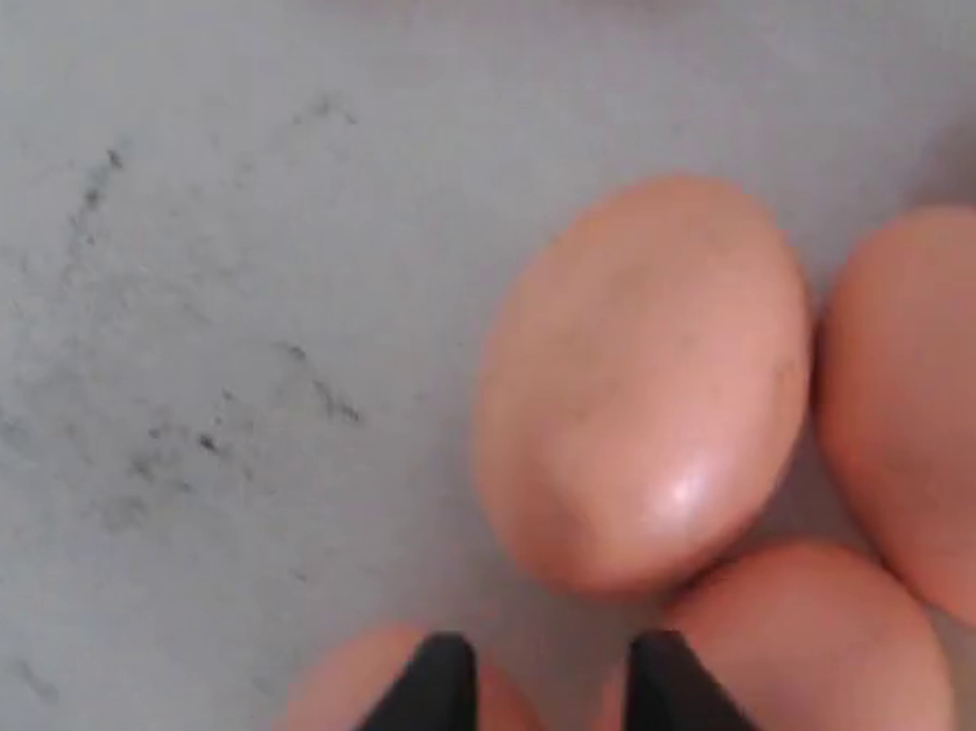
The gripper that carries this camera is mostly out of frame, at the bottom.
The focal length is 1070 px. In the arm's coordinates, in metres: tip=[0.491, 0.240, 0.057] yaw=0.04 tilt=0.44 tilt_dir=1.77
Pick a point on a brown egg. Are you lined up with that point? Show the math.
Brown egg: pixel (647, 358)
Spot straight below the gripper: (576, 655)
Error right in the image ≈ 0.010 m
Error up in the image ≈ 0.041 m
Image right, in the arm's axes = (cos(yaw), sin(yaw)) = (cos(0.04), sin(0.04)) = (0.999, 0.040)
Image up, in the arm's axes = (-sin(yaw), cos(yaw)) = (-0.040, 0.999)
Move = error right × image right + error up × image up = 0.010 × (0.999, 0.040) + 0.041 × (-0.040, 0.999) = (0.008, 0.041) m
Target = tip + move = (0.491, 0.240) + (0.008, 0.041) = (0.499, 0.281) m
Distance to move = √(0.008² + 0.041²) = 0.042 m
Lined up (within 0.02 m)? 0.042 ≥ 0.02, so no
